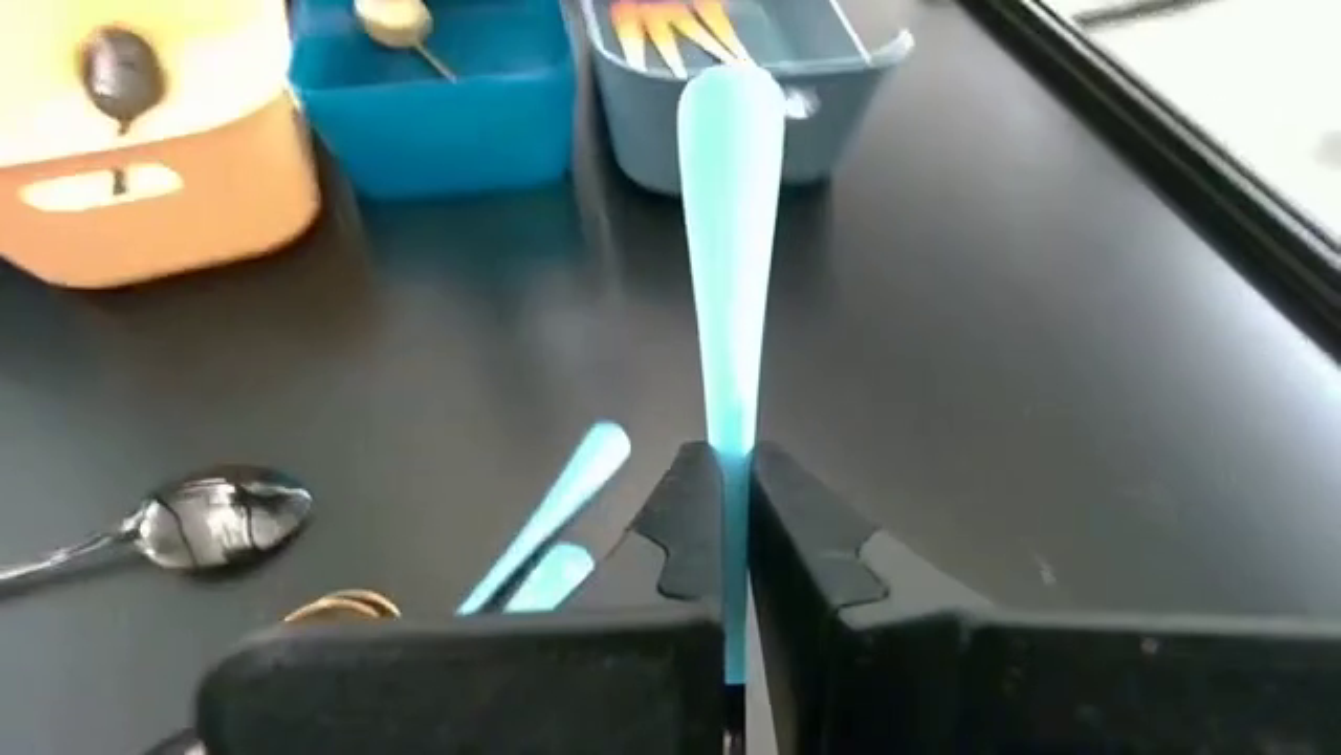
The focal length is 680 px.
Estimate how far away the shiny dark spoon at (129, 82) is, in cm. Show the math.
Physical size ≈ 4.8 cm
Edges: (90, 41), (152, 107)
Size in pixels = √((152 − 90)² + (107 − 41)²) = 91 px
Depth = focal length × physical size / size in pixels = 680 × 4.8 / 91 = 35.9 cm
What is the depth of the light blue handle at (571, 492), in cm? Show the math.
Physical size ≈ 7.5 cm
Edges: (502, 586), (620, 428)
Size in pixels = √((620 − 502)² + (586 − 428)²) = 197 px
Depth = focal length × physical size / size in pixels = 680 × 7.5 / 197 = 25.9 cm
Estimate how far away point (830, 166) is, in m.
0.35
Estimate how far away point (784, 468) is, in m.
0.09
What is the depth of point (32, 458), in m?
0.26
